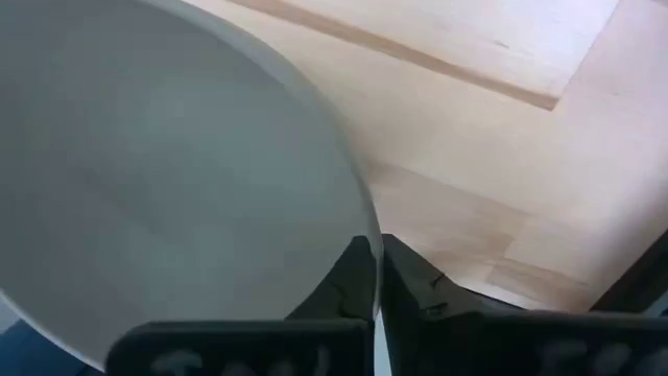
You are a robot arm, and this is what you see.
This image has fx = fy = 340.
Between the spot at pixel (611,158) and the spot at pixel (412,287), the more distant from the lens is the spot at pixel (611,158).
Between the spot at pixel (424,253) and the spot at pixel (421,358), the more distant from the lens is the spot at pixel (424,253).
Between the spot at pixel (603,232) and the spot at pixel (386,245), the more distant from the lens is the spot at pixel (603,232).
